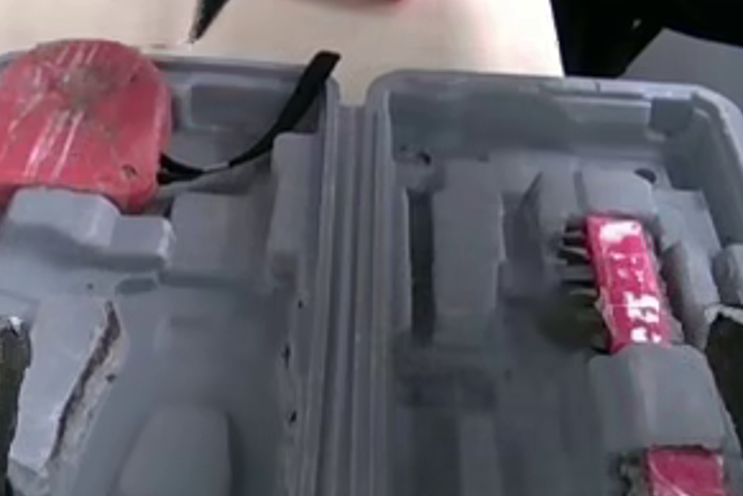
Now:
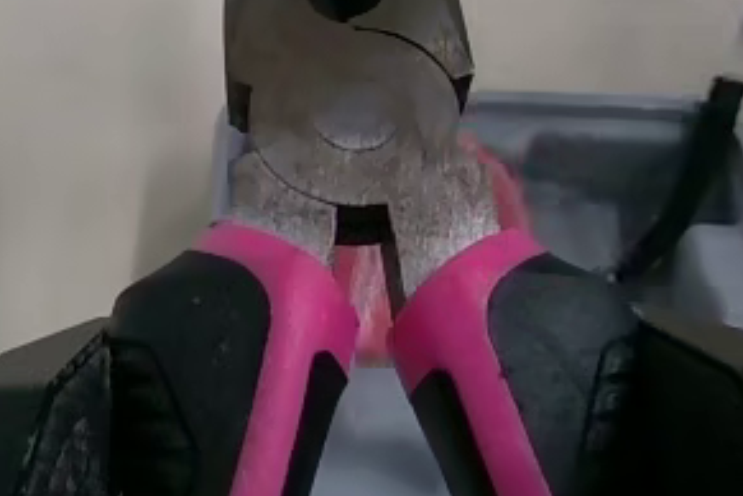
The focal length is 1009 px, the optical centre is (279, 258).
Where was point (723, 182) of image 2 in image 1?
[315, 112]
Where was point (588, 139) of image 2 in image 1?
[231, 86]
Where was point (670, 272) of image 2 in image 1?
[270, 165]
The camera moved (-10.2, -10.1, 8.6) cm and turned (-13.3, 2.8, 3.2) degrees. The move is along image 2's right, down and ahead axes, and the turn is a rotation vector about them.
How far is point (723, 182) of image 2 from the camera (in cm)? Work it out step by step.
Match in image 1: (315, 112)
Lens distortion: small
With the camera's turn undone = (315, 112) rotated by (13.3, -2.8, -3.2) degrees = (251, -140)
Shift in x = 251 - 723 = -472 px
Pixels from centre = 251 - 279 = -28 px
Depth = (focal length * move right - pixels from centre * move ahead) / shift = (1009 * (-10.2) - (-28) * 8.6) / (-472) = (-10291.8 - (-240.8)) / (-472) = -10051 / (-472) = 21.3 cm
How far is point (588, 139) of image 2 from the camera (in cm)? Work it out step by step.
Match in image 1: (231, 86)
Lens distortion: small
With the camera's turn undone = (231, 86) rotated by (13.3, -2.8, -3.2) degrees = (159, -166)
Shift in x = 159 - 588 = -429 px
Pixels from centre = 159 - 279 = -120 px
Depth = (focal length * move right - pixels from centre * move ahead) / shift = (1009 * (-10.2) - (-120) * 8.6) / (-429) = (-10291.8 - (-1032)) / (-429) = -9259.8 / (-429) = 21.6 cm
